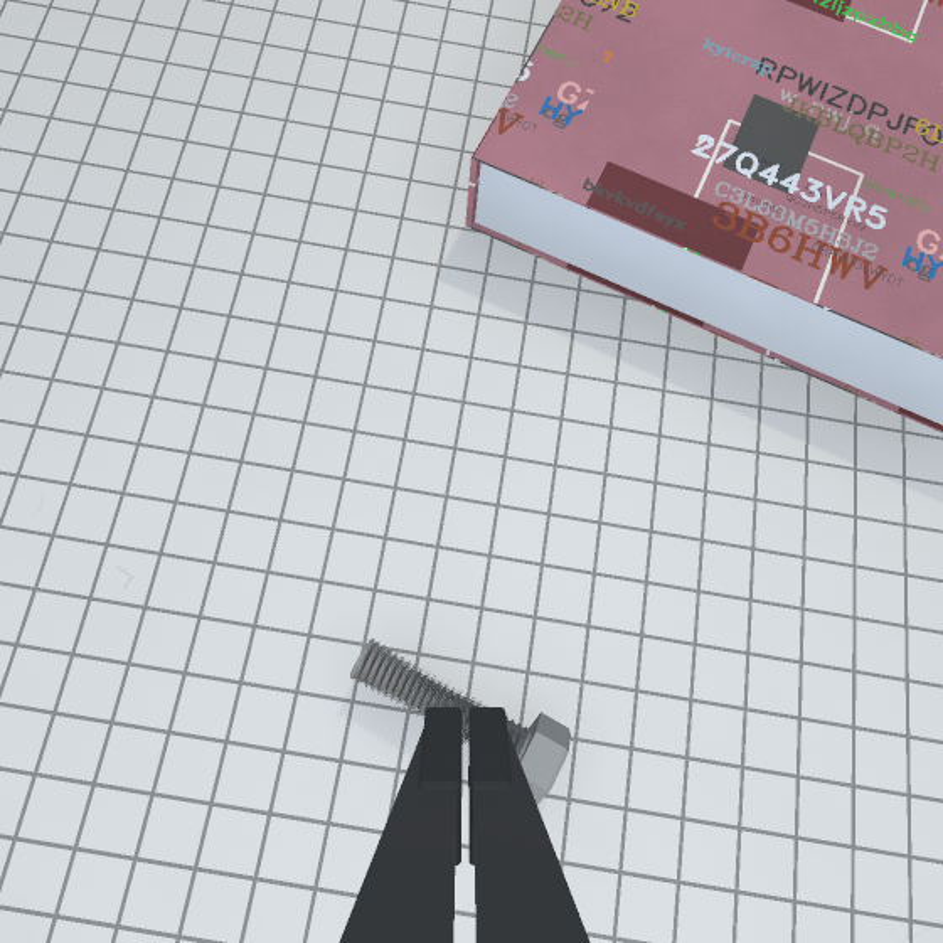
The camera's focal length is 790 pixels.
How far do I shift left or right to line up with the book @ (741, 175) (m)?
0.081 meters right, roughly.
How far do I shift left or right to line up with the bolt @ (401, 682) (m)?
0.016 meters left, roughly.
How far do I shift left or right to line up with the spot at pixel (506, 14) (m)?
0.015 meters right, roughly.
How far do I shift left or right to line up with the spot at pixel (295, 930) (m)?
0.042 meters left, roughly.
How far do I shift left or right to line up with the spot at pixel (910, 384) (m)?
0.133 meters right, roughly.
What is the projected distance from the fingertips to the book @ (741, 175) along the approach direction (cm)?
13.3 centimeters from the fingertips.
